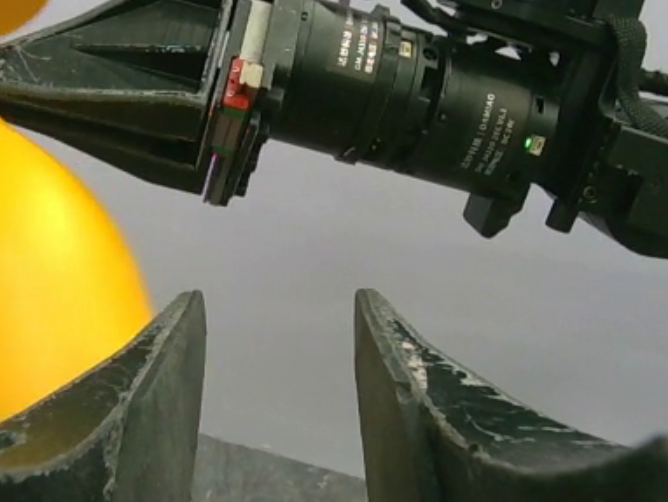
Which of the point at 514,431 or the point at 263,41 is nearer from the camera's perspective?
the point at 514,431

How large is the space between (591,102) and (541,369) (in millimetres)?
498

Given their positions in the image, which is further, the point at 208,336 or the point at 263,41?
the point at 208,336

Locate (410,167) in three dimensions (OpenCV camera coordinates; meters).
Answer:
(0.029, -0.032, 0.264)

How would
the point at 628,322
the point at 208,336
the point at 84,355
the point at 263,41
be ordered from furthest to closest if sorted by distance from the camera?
the point at 208,336, the point at 628,322, the point at 263,41, the point at 84,355

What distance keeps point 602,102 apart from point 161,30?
0.16 m

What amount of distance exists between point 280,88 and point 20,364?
114 mm

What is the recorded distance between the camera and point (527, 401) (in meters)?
0.72

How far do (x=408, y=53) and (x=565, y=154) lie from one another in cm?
7.4

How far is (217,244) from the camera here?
29.88 inches

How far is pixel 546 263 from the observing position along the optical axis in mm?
678

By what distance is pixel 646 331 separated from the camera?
67.6cm

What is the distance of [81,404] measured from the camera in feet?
0.28

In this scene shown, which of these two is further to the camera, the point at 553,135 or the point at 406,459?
the point at 553,135

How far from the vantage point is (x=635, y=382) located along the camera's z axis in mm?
692

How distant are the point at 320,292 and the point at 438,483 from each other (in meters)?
0.68

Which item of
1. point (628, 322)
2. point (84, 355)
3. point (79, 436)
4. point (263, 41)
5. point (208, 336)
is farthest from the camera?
point (208, 336)

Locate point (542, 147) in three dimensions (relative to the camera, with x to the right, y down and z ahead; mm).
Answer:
(78, -39, 261)

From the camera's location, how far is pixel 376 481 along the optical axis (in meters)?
0.11

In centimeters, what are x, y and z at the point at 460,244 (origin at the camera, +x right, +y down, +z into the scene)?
(12.5, -0.8, 69.2)

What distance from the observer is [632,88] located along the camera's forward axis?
252 millimetres

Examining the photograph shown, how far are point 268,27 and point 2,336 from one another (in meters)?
0.12

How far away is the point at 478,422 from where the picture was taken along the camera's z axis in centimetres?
8.2
